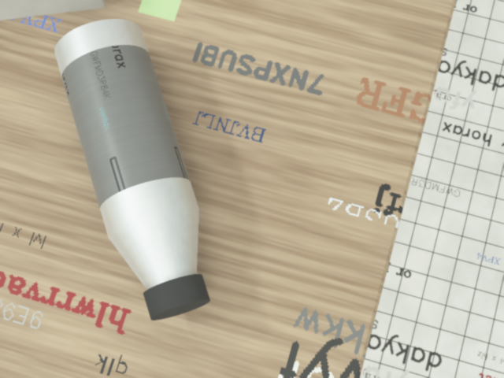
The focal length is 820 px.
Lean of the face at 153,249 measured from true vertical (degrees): 69°
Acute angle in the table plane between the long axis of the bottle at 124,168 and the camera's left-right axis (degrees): 72°
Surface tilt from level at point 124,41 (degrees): 37°
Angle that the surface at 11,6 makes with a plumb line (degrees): 0°
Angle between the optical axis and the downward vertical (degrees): 14°
